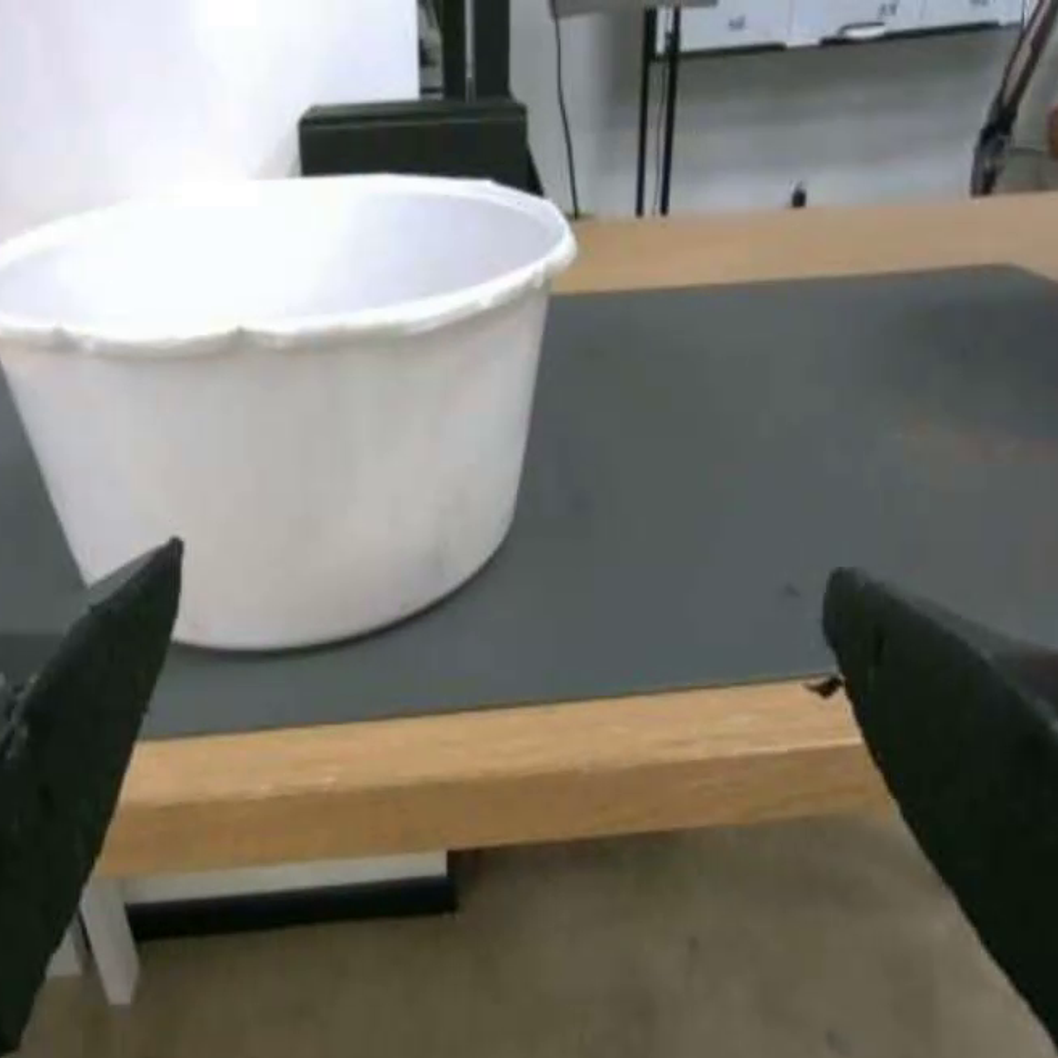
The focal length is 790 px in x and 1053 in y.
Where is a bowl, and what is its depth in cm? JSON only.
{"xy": [277, 401], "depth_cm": 22.5}
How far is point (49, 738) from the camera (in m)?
0.088
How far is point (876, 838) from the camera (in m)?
1.250
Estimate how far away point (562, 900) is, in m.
1.180
